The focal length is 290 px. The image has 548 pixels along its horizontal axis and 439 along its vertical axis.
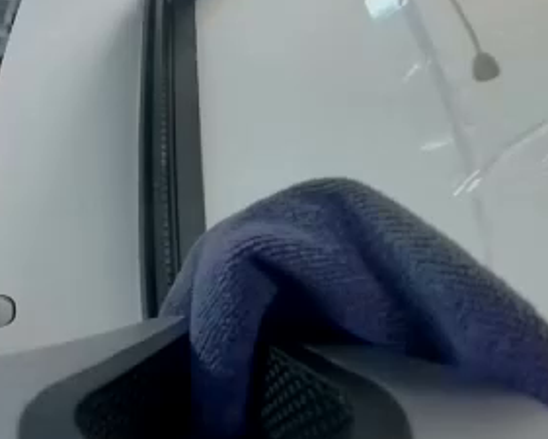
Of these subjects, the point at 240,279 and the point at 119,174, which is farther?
the point at 119,174

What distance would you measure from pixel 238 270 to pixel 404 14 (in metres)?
0.33

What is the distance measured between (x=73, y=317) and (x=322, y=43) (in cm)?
55.1

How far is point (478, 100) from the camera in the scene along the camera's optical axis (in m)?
0.23

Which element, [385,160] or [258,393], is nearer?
[258,393]

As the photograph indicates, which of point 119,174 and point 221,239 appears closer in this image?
point 221,239

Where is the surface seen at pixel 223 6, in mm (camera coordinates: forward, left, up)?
(482, 87, 415)

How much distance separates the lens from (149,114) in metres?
0.51

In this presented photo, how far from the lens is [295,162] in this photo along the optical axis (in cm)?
37.4

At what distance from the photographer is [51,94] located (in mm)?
403

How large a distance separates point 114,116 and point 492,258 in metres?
0.60

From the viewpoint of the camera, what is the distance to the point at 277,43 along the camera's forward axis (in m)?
0.39

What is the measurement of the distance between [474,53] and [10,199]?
62.0 centimetres

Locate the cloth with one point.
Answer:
[391,266]

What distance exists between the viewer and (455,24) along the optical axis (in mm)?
230

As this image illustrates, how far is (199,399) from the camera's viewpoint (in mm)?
90

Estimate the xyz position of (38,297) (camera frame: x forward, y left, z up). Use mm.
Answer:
(369, 359, -135)

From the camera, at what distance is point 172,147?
1.568 ft
